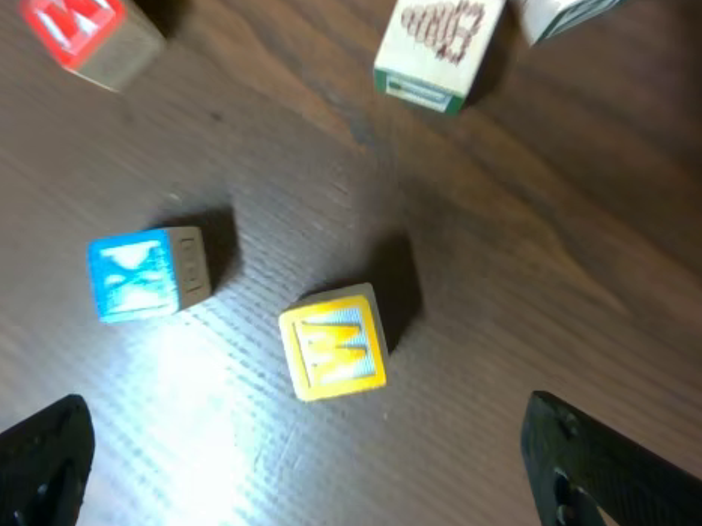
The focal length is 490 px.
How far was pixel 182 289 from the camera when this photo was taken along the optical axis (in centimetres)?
16.5

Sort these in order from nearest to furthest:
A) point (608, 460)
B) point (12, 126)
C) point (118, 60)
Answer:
point (608, 460) < point (118, 60) < point (12, 126)

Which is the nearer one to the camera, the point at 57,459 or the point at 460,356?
the point at 57,459

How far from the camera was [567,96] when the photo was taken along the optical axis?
0.17m

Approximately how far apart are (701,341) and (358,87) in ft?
0.48

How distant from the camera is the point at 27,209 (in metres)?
0.20

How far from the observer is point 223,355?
193 mm

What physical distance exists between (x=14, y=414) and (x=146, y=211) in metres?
0.11

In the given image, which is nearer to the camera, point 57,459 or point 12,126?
point 57,459

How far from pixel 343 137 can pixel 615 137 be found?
92 millimetres

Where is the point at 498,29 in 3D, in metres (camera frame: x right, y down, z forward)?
(0.051, -0.081, 0.174)

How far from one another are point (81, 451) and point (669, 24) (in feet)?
0.68

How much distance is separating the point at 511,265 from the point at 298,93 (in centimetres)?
10.0

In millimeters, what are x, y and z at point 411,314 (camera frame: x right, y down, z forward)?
(22, 19, 185)

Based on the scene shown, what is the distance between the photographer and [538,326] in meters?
0.18

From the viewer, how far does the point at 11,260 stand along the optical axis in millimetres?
198

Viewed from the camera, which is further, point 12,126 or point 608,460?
point 12,126

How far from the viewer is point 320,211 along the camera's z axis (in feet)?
0.60

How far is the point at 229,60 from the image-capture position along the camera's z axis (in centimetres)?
18.3

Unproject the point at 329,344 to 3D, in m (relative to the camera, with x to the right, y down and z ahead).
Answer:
(-0.007, 0.026, 0.158)

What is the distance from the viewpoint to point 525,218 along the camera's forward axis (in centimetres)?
17.9

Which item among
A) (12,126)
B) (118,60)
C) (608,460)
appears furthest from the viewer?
(12,126)

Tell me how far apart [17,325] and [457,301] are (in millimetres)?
187
